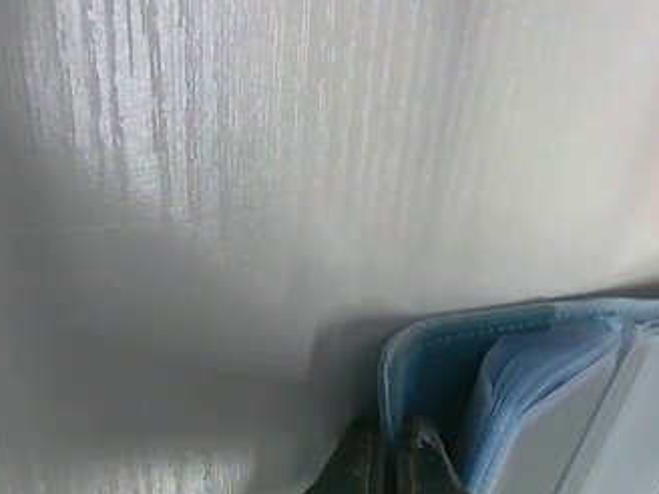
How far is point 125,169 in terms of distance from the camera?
3.69 inches

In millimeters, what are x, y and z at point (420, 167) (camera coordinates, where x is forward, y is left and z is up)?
(122, -14, 12)

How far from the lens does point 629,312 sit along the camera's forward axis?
0.174m

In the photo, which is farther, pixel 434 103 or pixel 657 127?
pixel 657 127

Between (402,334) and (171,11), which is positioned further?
(402,334)

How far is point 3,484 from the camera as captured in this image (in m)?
0.103

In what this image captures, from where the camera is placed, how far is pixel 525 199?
142 mm

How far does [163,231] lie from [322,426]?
5.4 centimetres

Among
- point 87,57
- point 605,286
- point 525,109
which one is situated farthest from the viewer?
point 605,286

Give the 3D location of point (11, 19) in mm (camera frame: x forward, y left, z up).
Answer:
(80, 30, 21)

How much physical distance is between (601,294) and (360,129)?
0.297 ft

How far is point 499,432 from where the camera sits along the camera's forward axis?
13.9 cm

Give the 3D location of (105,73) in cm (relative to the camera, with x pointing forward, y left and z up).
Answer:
(8.7, 2.4, 1.8)

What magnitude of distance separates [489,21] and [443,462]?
6.5cm

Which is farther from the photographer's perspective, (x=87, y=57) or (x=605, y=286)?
(x=605, y=286)

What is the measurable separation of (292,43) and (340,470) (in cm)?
5.8

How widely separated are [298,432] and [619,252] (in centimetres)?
8.6

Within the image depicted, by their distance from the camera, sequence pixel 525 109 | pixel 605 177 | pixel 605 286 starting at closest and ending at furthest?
pixel 525 109, pixel 605 177, pixel 605 286

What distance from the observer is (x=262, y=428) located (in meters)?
0.128

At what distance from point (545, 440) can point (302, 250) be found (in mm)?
76

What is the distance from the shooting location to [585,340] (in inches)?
6.12

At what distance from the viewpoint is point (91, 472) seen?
11.1cm

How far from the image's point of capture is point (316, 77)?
10.3cm
